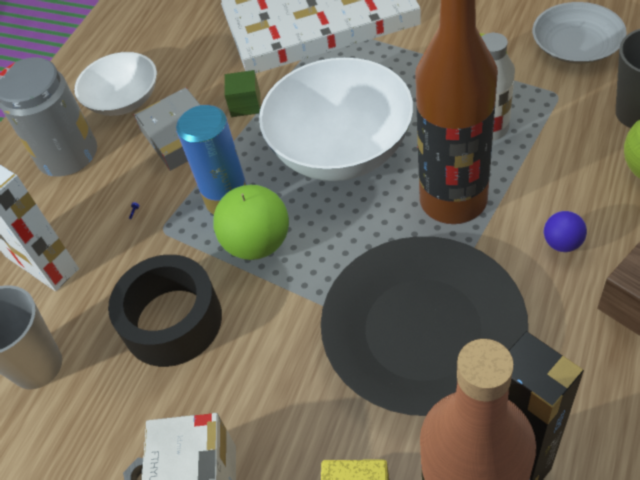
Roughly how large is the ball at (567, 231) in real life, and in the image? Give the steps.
True span ~ 4.1 cm
Edges: (544, 231), (586, 231)
Span in pixels = 586 - 544 = 42 px
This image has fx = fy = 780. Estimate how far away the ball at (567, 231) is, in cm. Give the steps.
Depth = focal length * true span / span in pixels = 780 * 4.1 / 42 = 76.1 cm
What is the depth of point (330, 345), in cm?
76.8
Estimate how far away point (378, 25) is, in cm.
104.2
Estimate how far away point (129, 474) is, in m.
0.719
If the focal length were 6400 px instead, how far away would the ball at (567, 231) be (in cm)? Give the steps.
Depth = focal length * true span / span in pixels = 6400 * 4.1 / 42 = 624.8 cm
